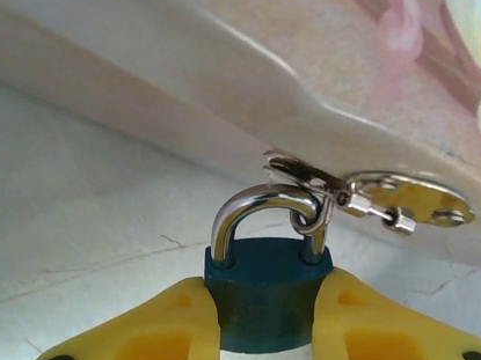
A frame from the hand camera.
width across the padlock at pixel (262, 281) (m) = 0.024
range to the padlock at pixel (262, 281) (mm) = 82
